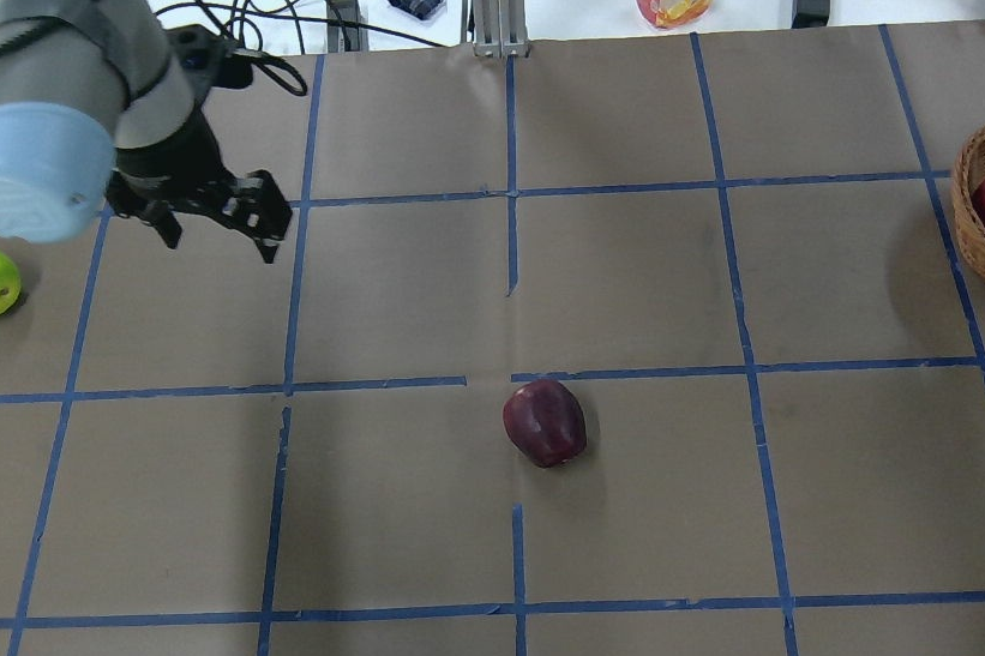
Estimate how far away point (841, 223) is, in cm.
94.2
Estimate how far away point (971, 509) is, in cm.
80.2
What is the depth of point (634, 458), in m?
0.839
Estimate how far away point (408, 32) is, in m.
1.198
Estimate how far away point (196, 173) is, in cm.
61.8
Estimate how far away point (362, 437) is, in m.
0.865
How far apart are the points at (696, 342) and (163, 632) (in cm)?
60.7
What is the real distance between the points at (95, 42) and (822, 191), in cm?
77.3
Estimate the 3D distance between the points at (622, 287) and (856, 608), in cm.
39.8
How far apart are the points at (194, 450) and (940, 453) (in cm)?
75.2
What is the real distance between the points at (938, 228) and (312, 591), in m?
0.777
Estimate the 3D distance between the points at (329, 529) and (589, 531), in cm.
25.6
